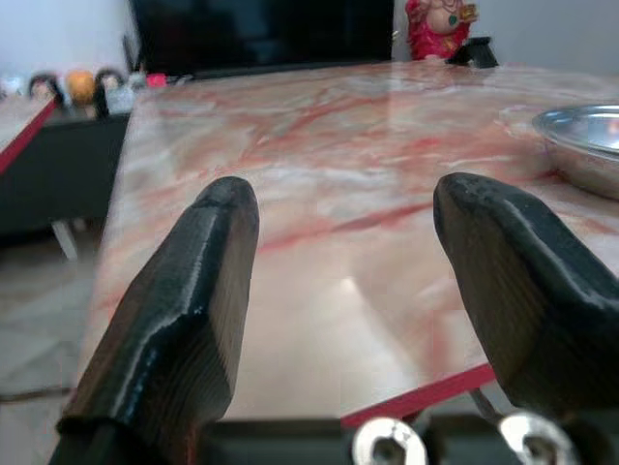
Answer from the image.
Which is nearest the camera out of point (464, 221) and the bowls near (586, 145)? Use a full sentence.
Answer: Between point (464, 221) and the bowls near (586, 145), the one that comes first in depth is point (464, 221).
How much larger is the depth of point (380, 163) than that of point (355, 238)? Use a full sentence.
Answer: Compared with point (355, 238), point (380, 163) is farther from the lens by 13.2 centimeters.
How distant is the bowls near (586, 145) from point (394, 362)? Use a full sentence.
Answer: Taking depth into account, point (394, 362) and the bowls near (586, 145) are 24.8 centimeters apart.
